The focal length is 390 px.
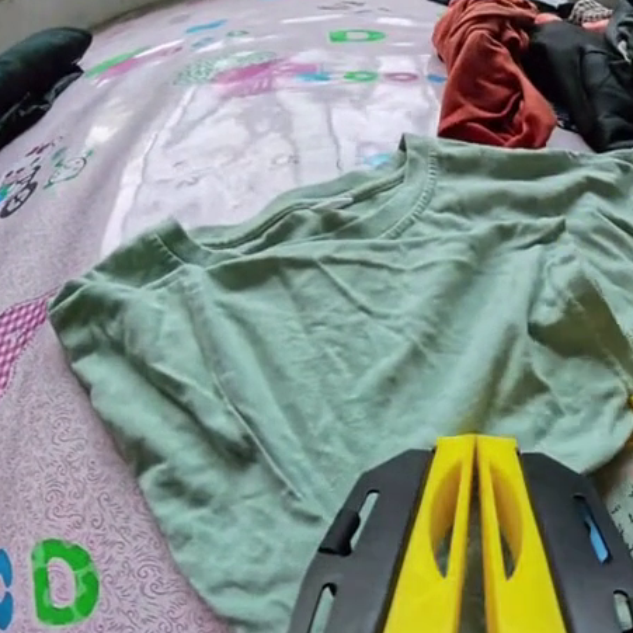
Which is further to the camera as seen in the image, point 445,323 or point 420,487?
point 445,323

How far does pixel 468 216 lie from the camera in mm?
281

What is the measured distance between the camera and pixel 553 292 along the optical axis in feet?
0.69

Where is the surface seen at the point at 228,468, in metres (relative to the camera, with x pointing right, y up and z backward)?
(-0.045, -0.068, -0.181)

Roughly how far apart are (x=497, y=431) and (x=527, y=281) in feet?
0.33

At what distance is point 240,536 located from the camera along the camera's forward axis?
0.16 meters

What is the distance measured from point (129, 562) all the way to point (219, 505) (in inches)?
2.18

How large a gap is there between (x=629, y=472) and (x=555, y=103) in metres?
0.47

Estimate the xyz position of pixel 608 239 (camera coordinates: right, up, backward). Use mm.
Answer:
(211, 75, -250)

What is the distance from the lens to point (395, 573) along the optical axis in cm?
6.6

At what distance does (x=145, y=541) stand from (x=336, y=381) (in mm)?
125

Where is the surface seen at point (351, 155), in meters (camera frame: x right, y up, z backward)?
(0.022, 0.142, -0.348)

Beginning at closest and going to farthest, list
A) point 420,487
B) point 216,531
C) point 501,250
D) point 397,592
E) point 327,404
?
point 397,592
point 420,487
point 216,531
point 327,404
point 501,250

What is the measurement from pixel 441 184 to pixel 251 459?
0.24 metres

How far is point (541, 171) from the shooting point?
300mm

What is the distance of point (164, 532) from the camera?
0.17 metres

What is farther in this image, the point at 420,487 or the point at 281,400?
the point at 281,400

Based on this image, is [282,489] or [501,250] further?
[501,250]

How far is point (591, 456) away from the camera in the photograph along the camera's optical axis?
0.485 ft

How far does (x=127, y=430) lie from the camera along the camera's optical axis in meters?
0.19

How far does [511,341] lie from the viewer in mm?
192

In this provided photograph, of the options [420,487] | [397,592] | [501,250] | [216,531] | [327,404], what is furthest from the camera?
[501,250]

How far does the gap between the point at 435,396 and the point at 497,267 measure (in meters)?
0.09
